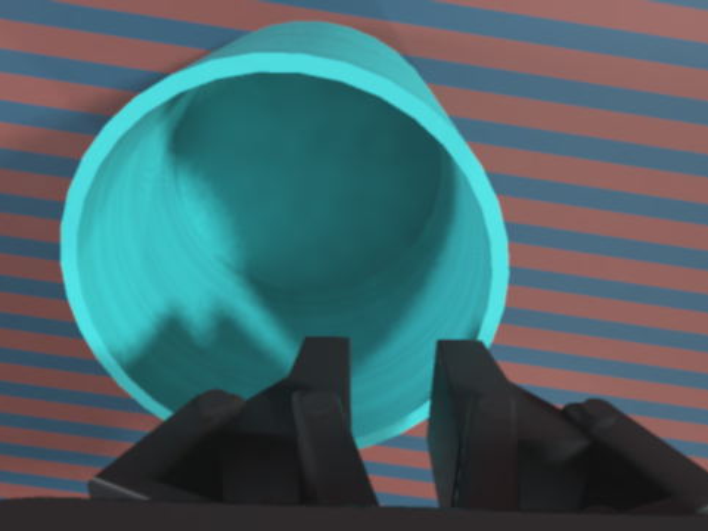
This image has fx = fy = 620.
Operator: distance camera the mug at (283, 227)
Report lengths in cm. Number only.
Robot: 19.5
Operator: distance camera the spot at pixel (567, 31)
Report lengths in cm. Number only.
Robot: 17.5
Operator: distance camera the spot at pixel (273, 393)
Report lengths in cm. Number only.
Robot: 9.6
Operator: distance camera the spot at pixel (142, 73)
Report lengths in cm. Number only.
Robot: 17.9
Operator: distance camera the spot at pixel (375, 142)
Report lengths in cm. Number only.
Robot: 18.4
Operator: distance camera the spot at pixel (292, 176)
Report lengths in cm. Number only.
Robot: 18.8
